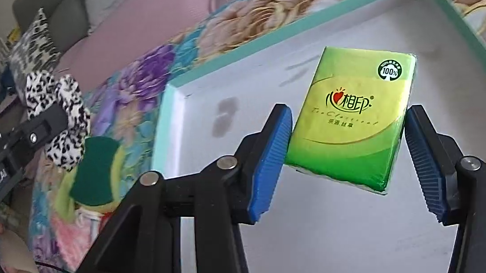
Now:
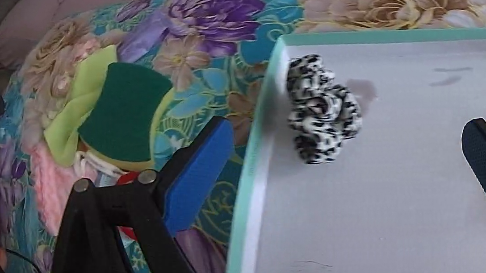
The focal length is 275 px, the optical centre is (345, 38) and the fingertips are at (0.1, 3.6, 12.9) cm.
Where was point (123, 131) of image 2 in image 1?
[96, 186]
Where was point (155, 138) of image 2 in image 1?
[119, 185]
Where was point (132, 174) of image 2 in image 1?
[107, 214]
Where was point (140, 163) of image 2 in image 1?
[109, 204]
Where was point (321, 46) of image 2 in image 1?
[198, 79]
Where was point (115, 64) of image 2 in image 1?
[86, 141]
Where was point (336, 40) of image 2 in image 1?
[207, 70]
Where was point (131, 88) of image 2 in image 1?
[95, 154]
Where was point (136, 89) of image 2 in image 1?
[97, 155]
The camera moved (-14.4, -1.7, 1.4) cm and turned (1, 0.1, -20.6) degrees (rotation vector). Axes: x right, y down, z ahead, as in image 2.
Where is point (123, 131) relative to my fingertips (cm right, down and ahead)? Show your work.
Same point in image 1: (96, 186)
Lens distortion: too large to triangulate
Estimated depth ≈ 16.0 cm
Right of the camera ≈ -18.0 cm
Down from the camera ≈ 7.6 cm
Offset = (right, down, depth) − fingertips = (-18.0, 7.6, 16.0) − (0.1, 3.6, 12.9) = (-18.1, 4.0, 3.1) cm
If I closed now, would that point be between the fingertips? no
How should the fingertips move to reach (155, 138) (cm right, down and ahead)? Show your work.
Same point in image 1: (119, 185)
Lens distortion: too large to triangulate
Estimated depth ≈ 19.4 cm
Right of the camera ≈ -17.2 cm
Down from the camera ≈ 9.0 cm
Offset = (right, down, depth) − fingertips = (-17.2, 9.0, 19.4) − (0.1, 3.6, 12.9) = (-17.3, 5.4, 6.5) cm
If I closed now, would that point be between the fingertips? no
